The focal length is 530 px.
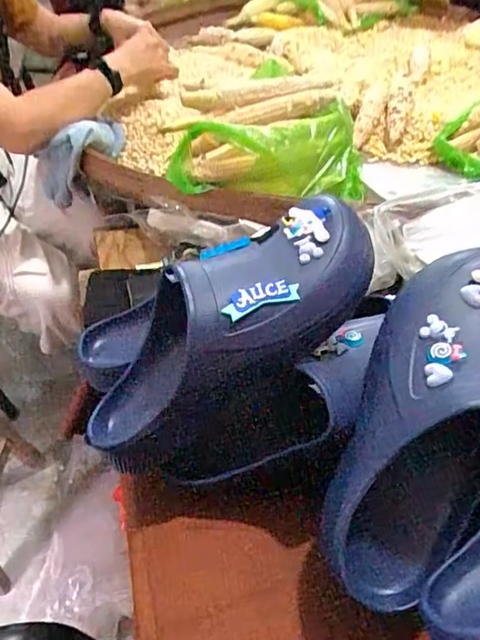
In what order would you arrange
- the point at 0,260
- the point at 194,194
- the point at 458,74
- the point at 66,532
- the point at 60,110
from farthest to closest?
the point at 458,74
the point at 66,532
the point at 0,260
the point at 60,110
the point at 194,194

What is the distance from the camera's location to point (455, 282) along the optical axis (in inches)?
16.34

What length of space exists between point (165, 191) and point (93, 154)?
190 millimetres

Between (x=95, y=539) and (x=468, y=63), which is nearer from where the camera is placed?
(x=95, y=539)

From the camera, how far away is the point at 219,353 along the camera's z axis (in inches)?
16.54

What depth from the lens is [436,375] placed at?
1.229ft

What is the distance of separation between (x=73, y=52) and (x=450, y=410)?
53.39 inches

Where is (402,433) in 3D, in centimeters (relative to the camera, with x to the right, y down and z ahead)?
(11.8, 8.2, 38.3)

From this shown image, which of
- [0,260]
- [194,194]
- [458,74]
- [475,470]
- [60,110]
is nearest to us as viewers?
[475,470]

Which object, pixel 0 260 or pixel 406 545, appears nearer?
pixel 406 545

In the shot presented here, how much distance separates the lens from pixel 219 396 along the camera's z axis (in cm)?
42.8

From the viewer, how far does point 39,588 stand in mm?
1031

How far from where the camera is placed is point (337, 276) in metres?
0.430

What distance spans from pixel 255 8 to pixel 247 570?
66.58 inches

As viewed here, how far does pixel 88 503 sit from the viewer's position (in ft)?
3.828

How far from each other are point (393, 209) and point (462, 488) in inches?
13.86

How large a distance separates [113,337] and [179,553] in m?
0.254

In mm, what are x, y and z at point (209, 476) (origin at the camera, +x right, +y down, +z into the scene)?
(-27, 139, 464)

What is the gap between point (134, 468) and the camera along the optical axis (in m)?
0.451

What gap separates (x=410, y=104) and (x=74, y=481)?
3.695 feet

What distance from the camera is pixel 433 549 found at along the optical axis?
0.386 m

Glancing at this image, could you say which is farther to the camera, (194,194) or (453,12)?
(453,12)

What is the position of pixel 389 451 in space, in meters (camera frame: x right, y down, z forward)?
(0.110, 0.097, 0.386)
